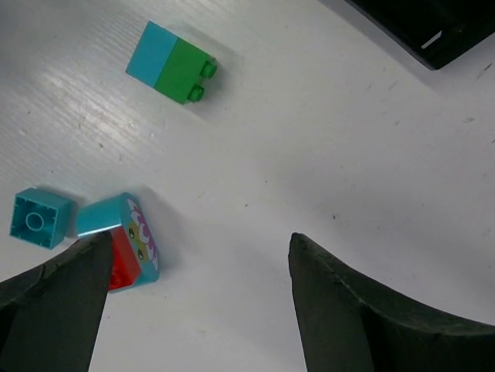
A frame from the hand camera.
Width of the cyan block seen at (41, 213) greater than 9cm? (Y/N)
N.
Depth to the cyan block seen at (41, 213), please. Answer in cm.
27.2cm.
